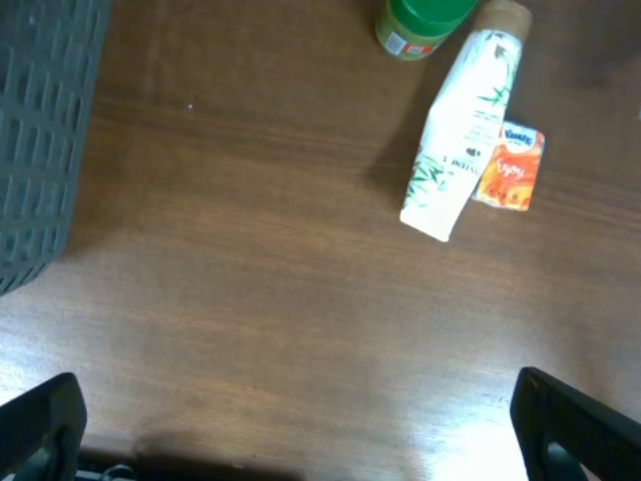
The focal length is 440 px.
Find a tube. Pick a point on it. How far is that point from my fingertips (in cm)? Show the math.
Where the fingertips would meet: pixel (298, 395), depth ≈ 9.5 cm
Tube: pixel (470, 102), depth ≈ 38.5 cm
Ahead = object depth - fingertip depth = 38.5 - 9.5 = 29.0 cm
Right of the fingertips ≈ 15.1 cm
Down from the fingertips ≈ -15.8 cm
Distance = sqrt(ahead^2 + right^2 + down^2) = sqrt(29.0^2 + 15.1^2 + (-15.8)^2) = 36.3 cm
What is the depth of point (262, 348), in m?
0.424
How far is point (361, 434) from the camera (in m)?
0.433
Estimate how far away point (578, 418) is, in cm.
7.3
